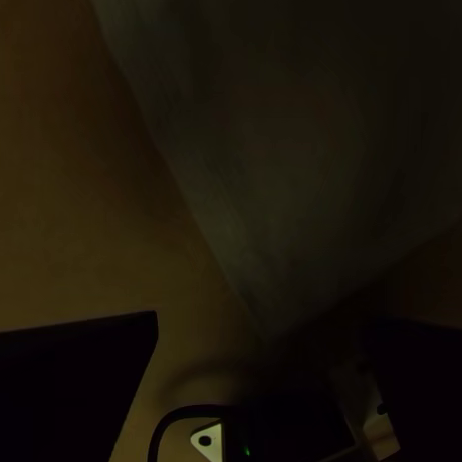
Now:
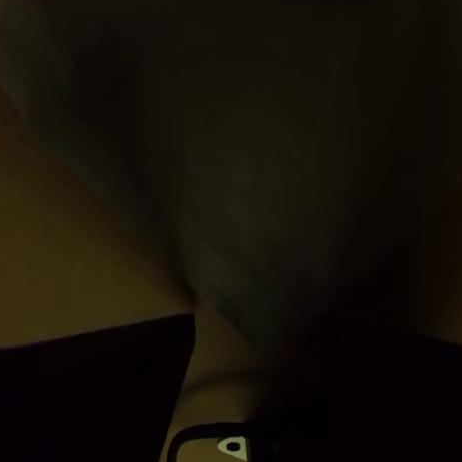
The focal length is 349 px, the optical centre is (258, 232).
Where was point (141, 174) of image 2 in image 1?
[216, 178]
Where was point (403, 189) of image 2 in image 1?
[385, 234]
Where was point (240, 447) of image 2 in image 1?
[212, 441]
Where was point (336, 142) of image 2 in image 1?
[348, 191]
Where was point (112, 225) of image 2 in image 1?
[182, 209]
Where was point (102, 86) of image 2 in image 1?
[209, 111]
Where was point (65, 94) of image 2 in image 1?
[180, 107]
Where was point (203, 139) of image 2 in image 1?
[265, 167]
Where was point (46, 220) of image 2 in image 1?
[129, 191]
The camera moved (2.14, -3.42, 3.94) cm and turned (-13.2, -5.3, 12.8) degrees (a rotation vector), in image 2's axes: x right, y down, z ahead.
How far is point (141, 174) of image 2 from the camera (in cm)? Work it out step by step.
Match in image 1: (216, 178)
Lens distortion: too large to triangulate
Depth by eye: about 9.6 cm
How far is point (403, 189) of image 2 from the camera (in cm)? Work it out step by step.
Match in image 1: (385, 234)
Lens distortion: too large to triangulate
Depth by eye: about 10.5 cm
